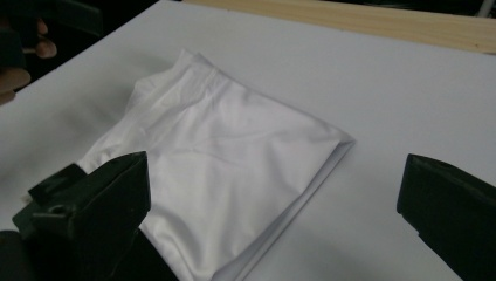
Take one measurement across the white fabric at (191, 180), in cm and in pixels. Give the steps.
Physical size ≈ 16.2 cm
Opposite edges: (148, 236), (259, 94)
Apparent size = sqrt((259 - 148)^2 + (236 - 94)^2) = 180 px
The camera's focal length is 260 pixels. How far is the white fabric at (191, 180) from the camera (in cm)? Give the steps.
Distance from the camera = focal length * physical size / apparent size = 260 * 16.2 / 180 = 23.4 cm
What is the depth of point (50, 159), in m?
0.29
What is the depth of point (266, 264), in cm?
16.0
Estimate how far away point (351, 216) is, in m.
0.17
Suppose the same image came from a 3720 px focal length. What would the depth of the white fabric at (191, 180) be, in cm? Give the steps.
Distance from the camera = focal length * physical size / apparent size = 3720 * 16.2 / 180 = 334.8 cm
